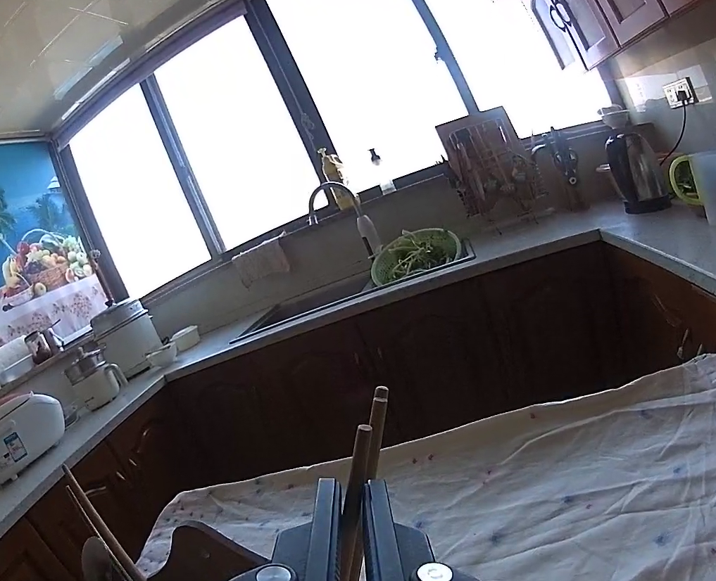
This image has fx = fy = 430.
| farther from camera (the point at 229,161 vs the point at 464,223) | The point at 229,161. |
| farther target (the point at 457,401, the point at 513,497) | The point at 457,401. |
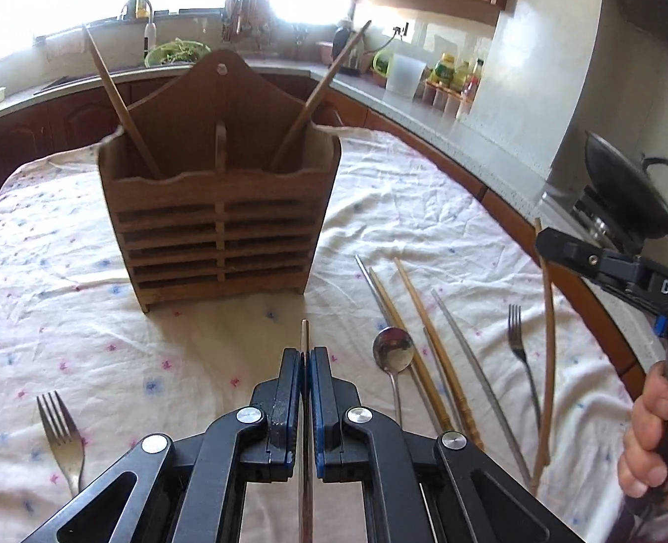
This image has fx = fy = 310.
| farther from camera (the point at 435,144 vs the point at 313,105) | The point at 435,144. |
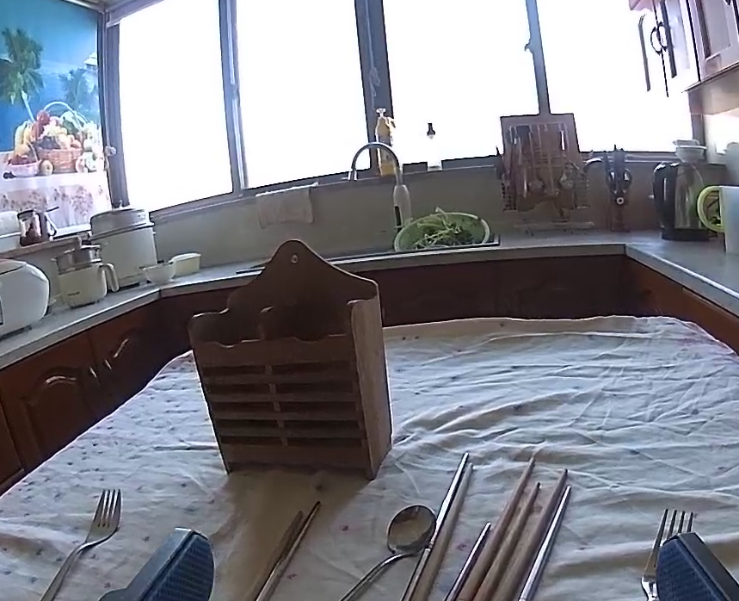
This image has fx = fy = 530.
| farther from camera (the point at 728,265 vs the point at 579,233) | The point at 579,233. |
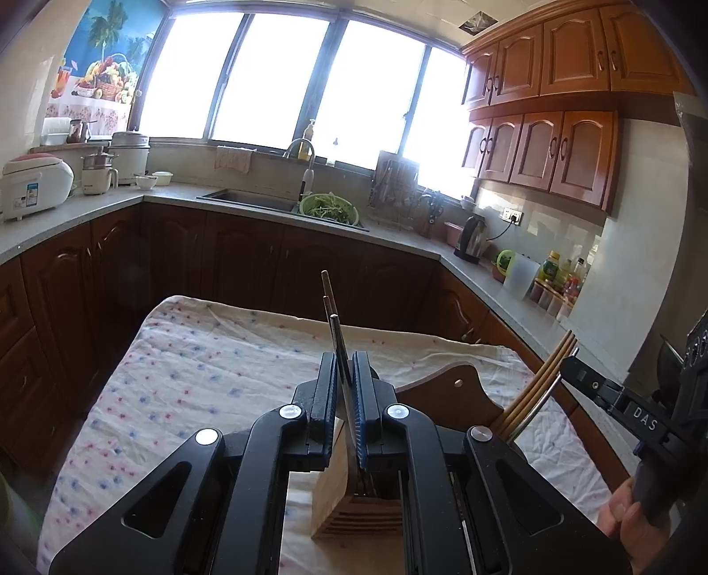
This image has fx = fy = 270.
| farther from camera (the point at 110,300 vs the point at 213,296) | The point at 213,296. |
